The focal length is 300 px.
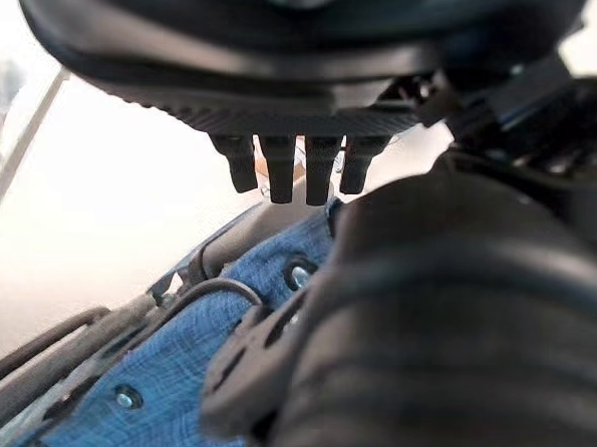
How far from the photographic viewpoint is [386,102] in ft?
0.216

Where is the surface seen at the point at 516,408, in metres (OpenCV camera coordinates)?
(0.036, 0.030, 0.048)

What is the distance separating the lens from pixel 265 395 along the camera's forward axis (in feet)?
0.243

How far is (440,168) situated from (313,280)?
0.038 m

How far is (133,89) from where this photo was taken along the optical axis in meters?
0.062

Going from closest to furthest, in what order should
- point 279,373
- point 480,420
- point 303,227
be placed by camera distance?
point 480,420 < point 279,373 < point 303,227

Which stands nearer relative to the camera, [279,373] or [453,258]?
[453,258]

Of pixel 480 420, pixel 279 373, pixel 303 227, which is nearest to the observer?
pixel 480 420

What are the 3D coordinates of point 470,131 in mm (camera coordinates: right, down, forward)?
(35, -19, 61)

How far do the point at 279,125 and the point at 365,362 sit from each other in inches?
2.38

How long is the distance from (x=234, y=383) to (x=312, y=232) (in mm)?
73

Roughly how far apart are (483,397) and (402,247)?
0.094ft

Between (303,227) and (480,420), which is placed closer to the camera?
(480,420)

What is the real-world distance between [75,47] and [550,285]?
0.287ft

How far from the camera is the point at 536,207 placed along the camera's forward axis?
54 mm

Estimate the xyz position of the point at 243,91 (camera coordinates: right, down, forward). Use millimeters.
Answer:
(-11, -26, 62)

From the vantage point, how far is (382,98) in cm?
6.5

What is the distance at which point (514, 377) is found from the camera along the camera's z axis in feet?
0.159

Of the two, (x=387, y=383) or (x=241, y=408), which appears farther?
(x=241, y=408)

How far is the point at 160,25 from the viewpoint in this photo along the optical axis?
0.050 meters

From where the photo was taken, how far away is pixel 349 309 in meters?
0.056

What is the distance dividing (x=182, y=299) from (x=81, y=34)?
0.468 ft

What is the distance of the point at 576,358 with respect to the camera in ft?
0.138
